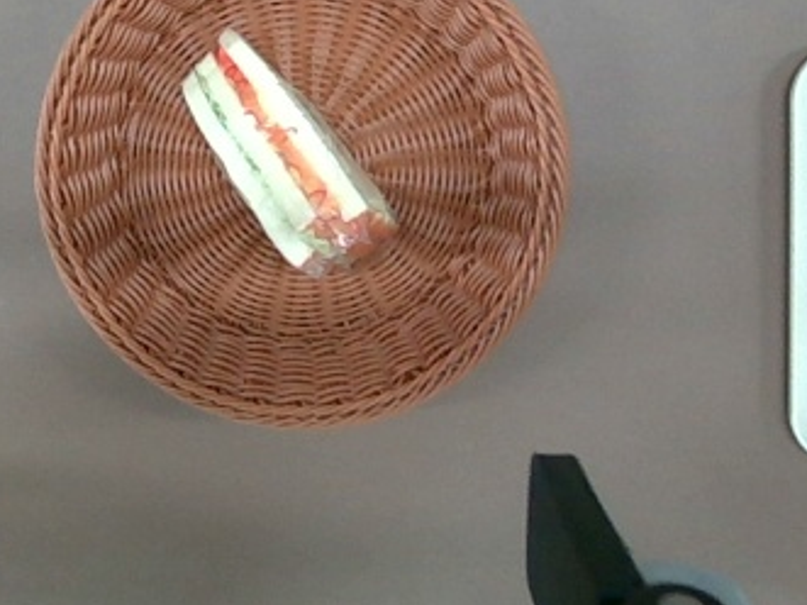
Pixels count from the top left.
Question: Should a claim that the sandwich takes up less space than the basket at (130, 274) be corrected?
Answer: no

Question: If the camera pans right, does the basket at (130, 274) leave the frame earlier or later than whatever is at the centre right now?
Answer: earlier

Question: If you resized a life-size image of the basket at (130, 274) to match the actual dimensions of the sandwich, would you be enlarging it?
Answer: no

